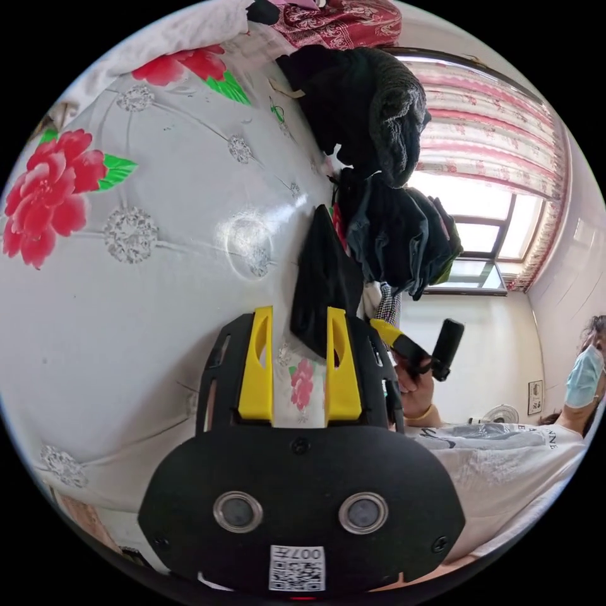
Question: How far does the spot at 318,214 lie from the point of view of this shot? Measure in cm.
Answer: Close to 36.4 cm.

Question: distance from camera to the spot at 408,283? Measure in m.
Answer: Roughly 0.737 m.

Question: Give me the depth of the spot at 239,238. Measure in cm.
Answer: Its depth is about 19.3 cm.

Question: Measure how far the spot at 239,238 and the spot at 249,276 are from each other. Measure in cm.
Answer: Close to 4.8 cm.

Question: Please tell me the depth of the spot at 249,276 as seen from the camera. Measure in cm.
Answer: About 21.0 cm.

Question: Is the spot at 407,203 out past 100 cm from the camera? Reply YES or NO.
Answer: NO.

